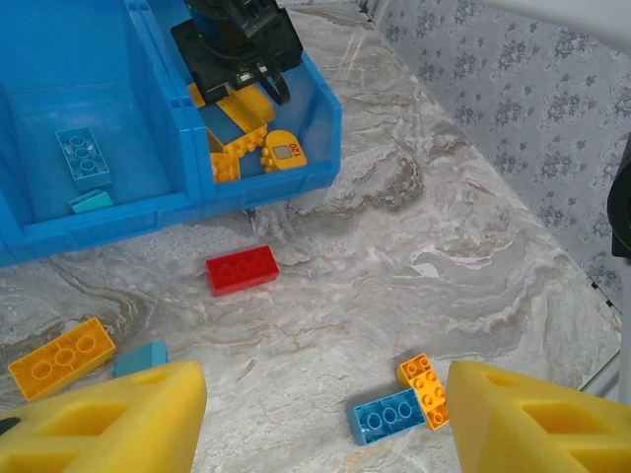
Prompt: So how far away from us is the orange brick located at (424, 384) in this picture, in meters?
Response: 0.362 meters

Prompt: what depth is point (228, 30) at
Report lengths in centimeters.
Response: 27.1 centimeters

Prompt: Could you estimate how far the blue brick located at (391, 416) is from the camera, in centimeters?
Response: 34.3 centimeters

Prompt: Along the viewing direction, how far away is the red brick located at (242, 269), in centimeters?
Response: 36.9 centimeters

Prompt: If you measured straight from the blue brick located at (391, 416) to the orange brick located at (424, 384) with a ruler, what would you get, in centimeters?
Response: 4.4 centimeters

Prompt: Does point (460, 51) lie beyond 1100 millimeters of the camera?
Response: no

